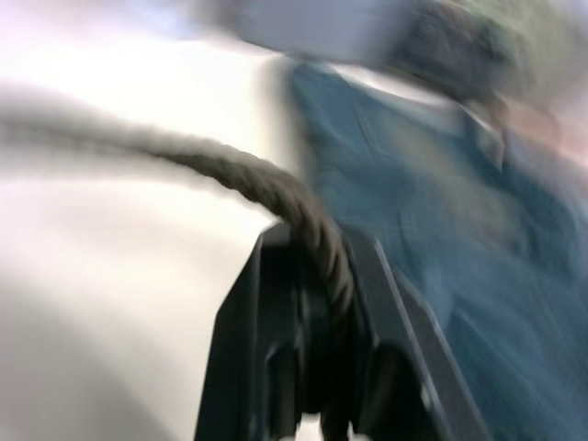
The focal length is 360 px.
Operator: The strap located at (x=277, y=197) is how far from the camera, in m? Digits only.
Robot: 0.067
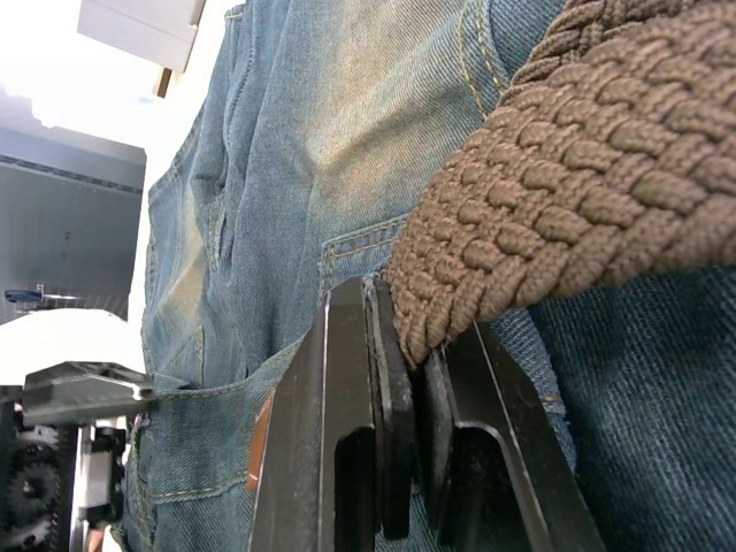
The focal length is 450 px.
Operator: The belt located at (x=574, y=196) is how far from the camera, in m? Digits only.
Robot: 0.055
